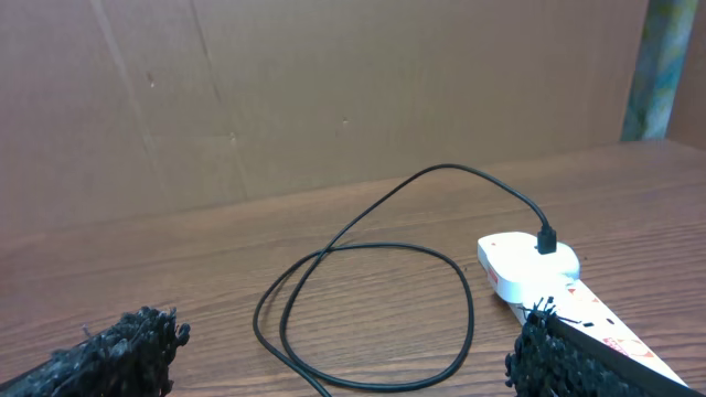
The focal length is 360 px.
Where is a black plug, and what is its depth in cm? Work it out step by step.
Pixel: (547, 235)
Endpoints: (547, 225), (547, 253)
Apparent size = 253 − 225 = 28 px
Real size ≈ 2.4 cm
Depth = focal length × real size ÷ apparent size = 360 × 2.4 ÷ 28 = 30.9 cm
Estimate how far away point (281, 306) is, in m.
0.40
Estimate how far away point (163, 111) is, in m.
0.58
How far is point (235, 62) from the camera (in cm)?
55.3
